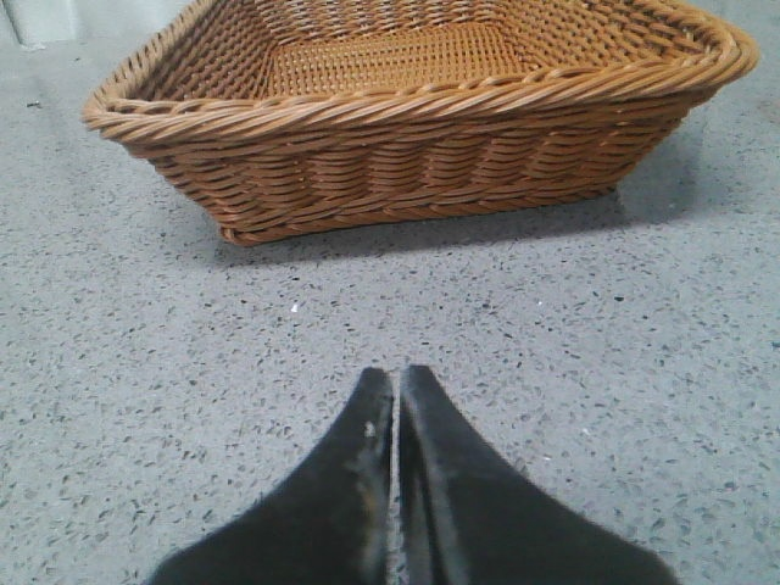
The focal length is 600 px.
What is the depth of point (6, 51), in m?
0.595
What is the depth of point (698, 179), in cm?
26.9
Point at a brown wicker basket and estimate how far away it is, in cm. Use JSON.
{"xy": [414, 133], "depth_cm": 20.7}
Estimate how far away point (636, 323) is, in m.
0.196
